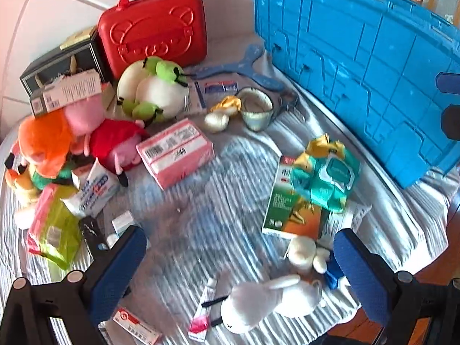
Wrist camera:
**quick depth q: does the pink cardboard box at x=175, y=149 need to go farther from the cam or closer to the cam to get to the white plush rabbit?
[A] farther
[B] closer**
B

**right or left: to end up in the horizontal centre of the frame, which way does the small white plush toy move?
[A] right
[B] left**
B

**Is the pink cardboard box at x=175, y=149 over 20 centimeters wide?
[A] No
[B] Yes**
A

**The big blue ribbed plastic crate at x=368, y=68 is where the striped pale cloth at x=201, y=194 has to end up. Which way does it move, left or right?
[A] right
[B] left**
A

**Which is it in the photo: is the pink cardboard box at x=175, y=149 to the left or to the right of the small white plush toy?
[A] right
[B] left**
B

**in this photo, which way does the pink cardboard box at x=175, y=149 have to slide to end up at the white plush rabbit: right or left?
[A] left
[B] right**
B

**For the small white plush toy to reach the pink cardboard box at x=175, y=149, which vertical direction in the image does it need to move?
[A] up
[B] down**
A

